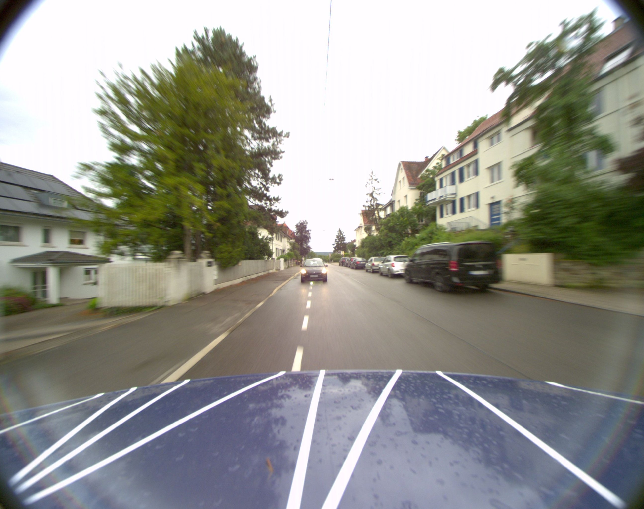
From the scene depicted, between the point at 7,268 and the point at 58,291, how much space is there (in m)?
3.32

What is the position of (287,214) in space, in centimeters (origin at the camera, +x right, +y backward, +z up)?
(-291, -1831, 341)

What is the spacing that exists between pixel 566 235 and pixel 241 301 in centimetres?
1216

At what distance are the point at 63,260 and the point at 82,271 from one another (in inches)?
155

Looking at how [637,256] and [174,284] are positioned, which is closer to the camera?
[174,284]

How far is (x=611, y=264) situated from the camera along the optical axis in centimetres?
791

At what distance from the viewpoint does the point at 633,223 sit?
8.22 meters

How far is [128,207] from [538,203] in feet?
52.0

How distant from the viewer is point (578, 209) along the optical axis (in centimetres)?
814

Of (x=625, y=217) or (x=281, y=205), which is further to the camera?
(x=281, y=205)

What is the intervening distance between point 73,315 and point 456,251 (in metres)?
16.9

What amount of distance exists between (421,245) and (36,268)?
2845 cm

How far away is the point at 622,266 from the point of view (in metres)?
7.86

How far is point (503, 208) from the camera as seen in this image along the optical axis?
1714 centimetres

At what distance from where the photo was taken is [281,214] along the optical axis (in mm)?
17768

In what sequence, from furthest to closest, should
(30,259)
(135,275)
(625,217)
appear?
1. (30,259)
2. (625,217)
3. (135,275)

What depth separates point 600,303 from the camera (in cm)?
607

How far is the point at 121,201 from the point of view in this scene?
30.7ft

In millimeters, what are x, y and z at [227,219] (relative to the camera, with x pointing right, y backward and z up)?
(-4189, -9895, 1624)

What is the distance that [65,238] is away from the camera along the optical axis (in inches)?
673

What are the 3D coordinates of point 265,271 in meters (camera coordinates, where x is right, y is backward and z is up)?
(-4.96, -19.50, -1.27)

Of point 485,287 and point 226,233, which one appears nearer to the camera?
point 485,287

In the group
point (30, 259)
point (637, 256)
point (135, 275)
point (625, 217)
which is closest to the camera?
point (135, 275)
